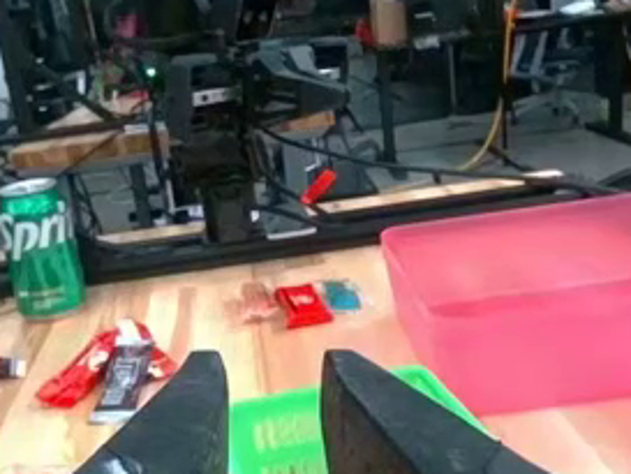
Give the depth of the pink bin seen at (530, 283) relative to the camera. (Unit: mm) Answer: Around 596 millimetres
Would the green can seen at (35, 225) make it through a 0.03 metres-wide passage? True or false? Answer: False
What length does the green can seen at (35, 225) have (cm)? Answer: Around 12.4 centimetres
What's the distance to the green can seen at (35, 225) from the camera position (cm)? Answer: Around 66.4 centimetres
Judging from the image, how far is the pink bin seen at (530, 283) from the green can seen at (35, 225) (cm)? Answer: Around 41.7 centimetres
